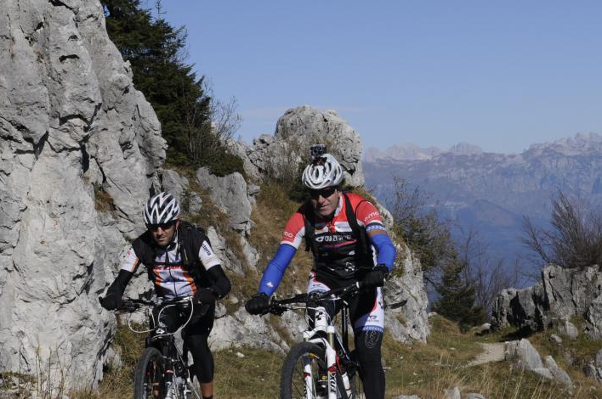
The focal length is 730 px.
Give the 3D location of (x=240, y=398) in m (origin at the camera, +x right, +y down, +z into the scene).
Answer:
(-1.30, 4.30, 15.96)

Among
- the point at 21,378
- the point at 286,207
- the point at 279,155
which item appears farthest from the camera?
the point at 279,155

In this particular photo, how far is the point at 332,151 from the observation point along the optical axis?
4143 centimetres

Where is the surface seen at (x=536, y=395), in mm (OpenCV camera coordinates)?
(3569, 2973, 11078)

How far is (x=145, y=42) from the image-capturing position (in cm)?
3080

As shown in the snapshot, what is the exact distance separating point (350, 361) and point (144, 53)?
26.6 m

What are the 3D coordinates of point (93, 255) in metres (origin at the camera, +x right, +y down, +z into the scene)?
(-3.68, 1.01, 13.23)

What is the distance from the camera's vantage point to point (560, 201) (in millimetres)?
56656

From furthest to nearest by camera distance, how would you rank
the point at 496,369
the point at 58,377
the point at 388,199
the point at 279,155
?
the point at 388,199 → the point at 279,155 → the point at 496,369 → the point at 58,377

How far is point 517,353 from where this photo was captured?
1003 inches

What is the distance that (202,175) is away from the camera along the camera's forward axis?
26.7 metres

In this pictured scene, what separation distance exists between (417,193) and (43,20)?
142ft

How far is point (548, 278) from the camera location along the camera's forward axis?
36143 millimetres

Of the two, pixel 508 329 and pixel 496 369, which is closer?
pixel 496 369

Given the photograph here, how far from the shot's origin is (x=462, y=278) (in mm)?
64481

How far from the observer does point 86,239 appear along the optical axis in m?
12.9

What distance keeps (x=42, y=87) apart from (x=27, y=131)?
0.79 m

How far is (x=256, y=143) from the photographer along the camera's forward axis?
1655 inches

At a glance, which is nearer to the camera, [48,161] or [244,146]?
[48,161]

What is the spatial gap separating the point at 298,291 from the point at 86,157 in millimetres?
13262

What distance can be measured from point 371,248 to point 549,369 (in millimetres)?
20999

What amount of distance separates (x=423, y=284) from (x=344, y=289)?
34.2m

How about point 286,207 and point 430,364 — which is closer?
point 430,364
